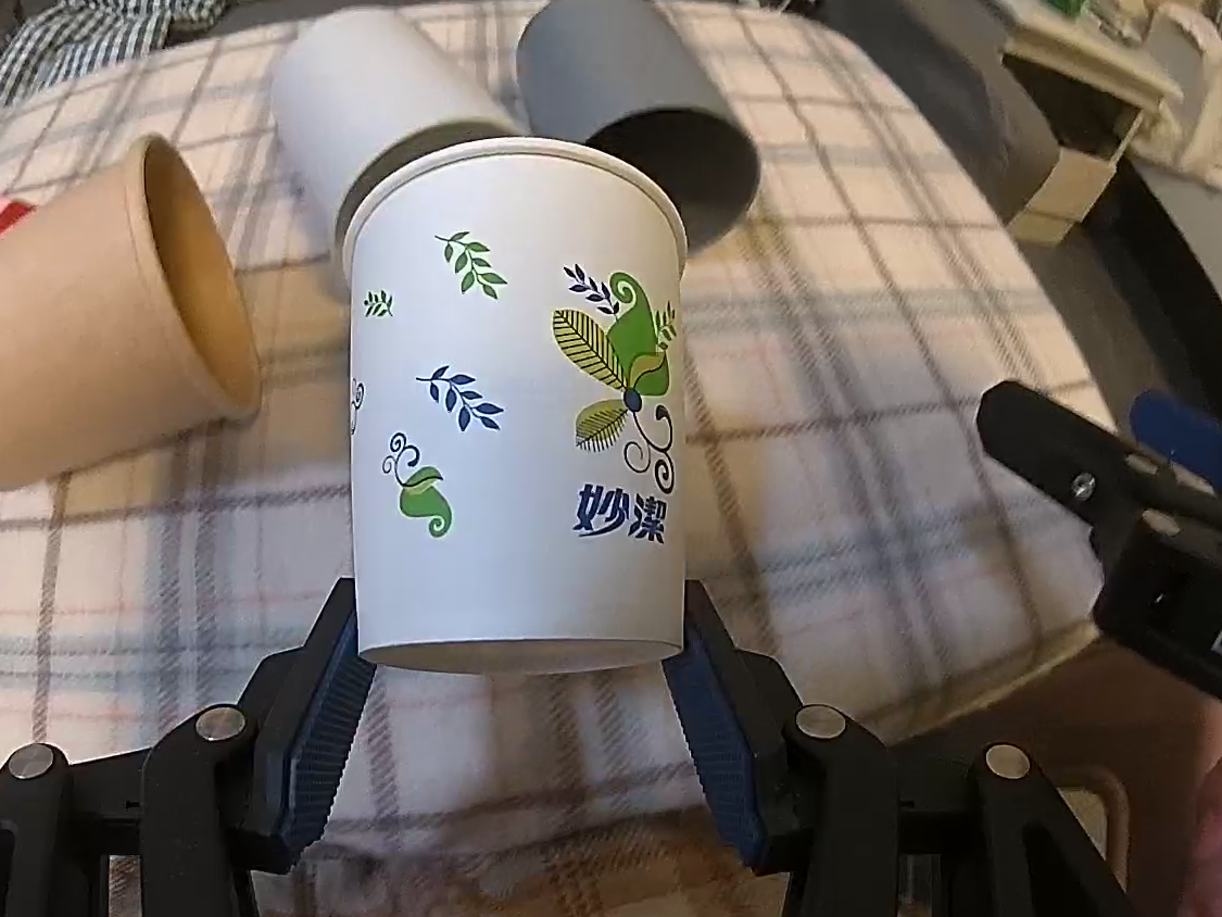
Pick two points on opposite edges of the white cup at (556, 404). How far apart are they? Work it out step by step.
Actual size ~ 5.1 cm
Edges: (351, 404), (680, 404)
Size in the image = 680 - 351 = 329 px
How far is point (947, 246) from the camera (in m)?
0.24
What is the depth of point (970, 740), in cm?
14.5
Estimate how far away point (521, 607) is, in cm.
8.3
